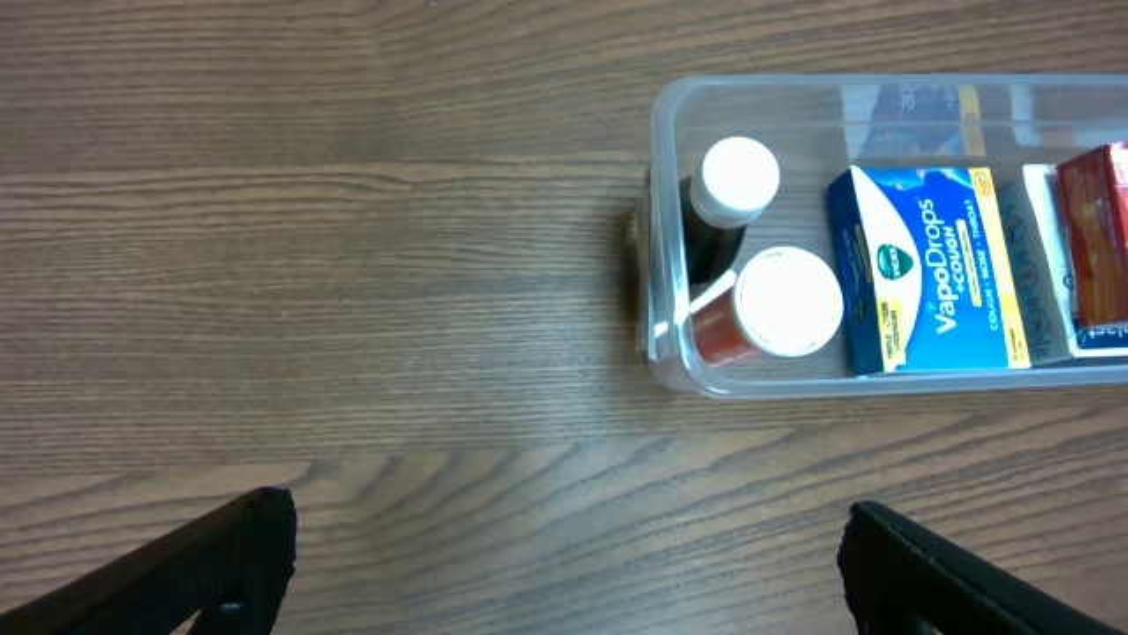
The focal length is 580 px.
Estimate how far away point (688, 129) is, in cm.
25.3
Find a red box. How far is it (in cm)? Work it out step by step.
Pixel: (1095, 173)
Endpoints: (1092, 150), (1092, 325)
Apparent size = 325 − 150 = 175 px
True size ≈ 8.5 cm
Distance = focal length × true size ÷ apparent size = 580 × 8.5 ÷ 175 = 28.2 cm
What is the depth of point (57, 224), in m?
0.30
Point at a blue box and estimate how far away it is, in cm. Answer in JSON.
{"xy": [935, 318], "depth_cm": 28.9}
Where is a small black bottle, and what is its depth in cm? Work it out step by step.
Pixel: (730, 187)
Endpoints: (681, 187), (744, 225)
Apparent size = √((744 − 681)² + (225 − 187)²) = 74 px
True size ≈ 2.9 cm
Distance = focal length × true size ÷ apparent size = 580 × 2.9 ÷ 74 = 22.7 cm
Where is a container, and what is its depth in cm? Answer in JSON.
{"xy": [1035, 117], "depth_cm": 26.8}
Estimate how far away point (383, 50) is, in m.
0.33
